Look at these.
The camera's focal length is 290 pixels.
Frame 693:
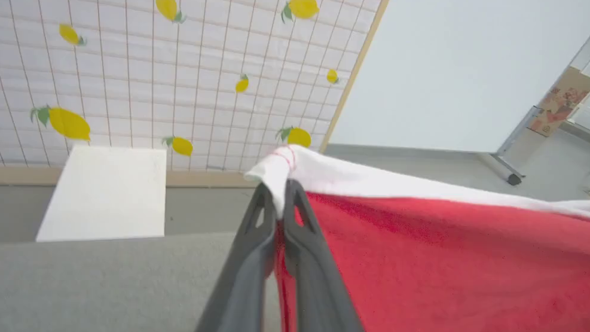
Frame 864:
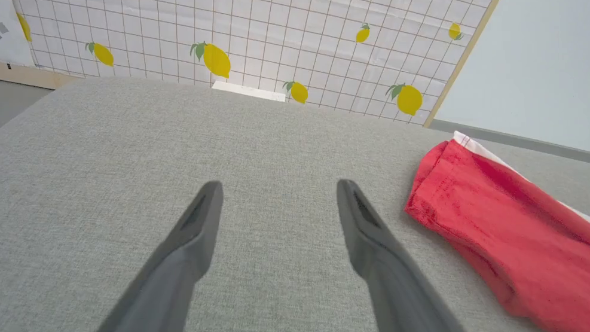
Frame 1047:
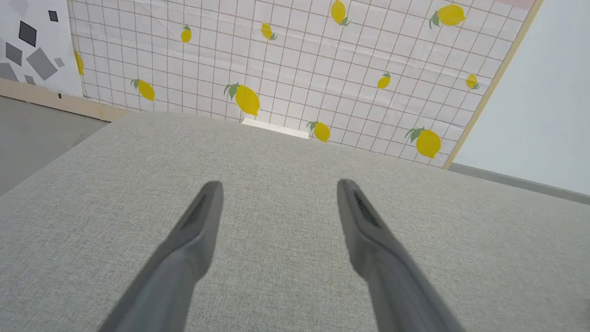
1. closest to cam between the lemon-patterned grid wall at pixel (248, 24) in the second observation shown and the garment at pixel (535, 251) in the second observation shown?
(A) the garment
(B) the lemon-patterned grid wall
(A) the garment
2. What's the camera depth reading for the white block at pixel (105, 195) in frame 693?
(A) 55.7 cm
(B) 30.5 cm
(A) 55.7 cm
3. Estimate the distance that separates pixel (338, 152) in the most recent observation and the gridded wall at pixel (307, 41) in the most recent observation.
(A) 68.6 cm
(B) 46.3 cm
(B) 46.3 cm
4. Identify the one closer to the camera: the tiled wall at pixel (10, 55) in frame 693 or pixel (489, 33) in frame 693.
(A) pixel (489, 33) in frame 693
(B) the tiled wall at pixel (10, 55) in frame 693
(B) the tiled wall at pixel (10, 55) in frame 693
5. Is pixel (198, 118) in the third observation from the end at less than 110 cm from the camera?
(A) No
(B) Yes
(B) Yes
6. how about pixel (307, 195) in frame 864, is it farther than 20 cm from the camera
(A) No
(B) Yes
(B) Yes
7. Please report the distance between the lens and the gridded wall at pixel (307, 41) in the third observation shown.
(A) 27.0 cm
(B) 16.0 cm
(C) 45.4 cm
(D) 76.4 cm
(D) 76.4 cm
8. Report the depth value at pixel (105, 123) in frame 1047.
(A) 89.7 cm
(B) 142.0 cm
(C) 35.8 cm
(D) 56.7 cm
(A) 89.7 cm
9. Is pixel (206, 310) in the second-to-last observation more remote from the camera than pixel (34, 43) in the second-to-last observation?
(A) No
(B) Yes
(A) No
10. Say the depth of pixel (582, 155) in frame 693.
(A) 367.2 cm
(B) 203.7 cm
(B) 203.7 cm
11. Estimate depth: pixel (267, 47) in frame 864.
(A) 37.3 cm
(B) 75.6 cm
(B) 75.6 cm
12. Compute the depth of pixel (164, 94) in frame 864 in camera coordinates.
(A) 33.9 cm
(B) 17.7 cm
(A) 33.9 cm
